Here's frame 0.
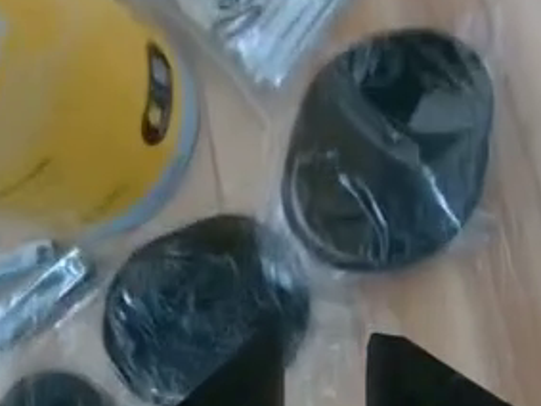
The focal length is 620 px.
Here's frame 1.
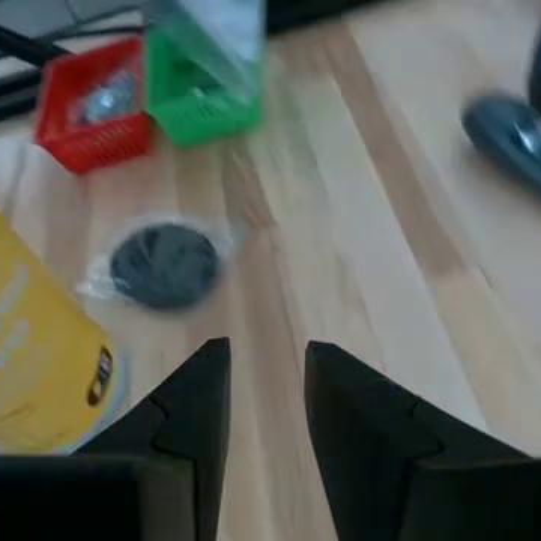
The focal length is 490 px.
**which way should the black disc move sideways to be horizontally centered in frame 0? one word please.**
Left

